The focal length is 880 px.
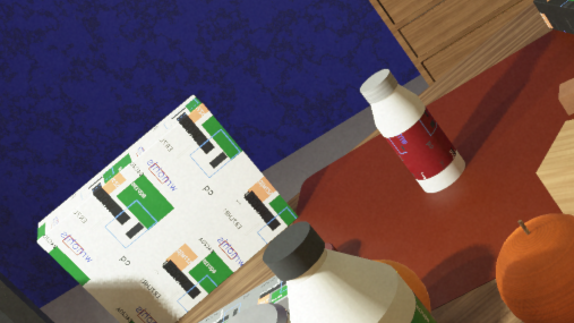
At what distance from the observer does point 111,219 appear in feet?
2.84

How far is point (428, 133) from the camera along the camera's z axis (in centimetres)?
74.0

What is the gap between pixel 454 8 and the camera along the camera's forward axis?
2.46 m

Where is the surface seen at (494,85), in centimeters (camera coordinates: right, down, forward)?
(20.3, -7.5, 85.7)

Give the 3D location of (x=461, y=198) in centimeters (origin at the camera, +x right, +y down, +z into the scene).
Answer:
(14.5, 3.1, 72.3)

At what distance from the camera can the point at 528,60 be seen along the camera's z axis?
0.85 meters

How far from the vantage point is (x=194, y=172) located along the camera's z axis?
87.7 cm

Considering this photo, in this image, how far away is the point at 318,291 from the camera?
1.432ft

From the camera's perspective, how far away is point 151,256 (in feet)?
2.90

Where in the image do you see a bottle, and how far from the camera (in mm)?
(412, 133), 736 mm

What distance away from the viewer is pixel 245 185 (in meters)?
0.89

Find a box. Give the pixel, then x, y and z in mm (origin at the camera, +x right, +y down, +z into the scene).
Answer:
(165,222), at (-120, 61, 881)
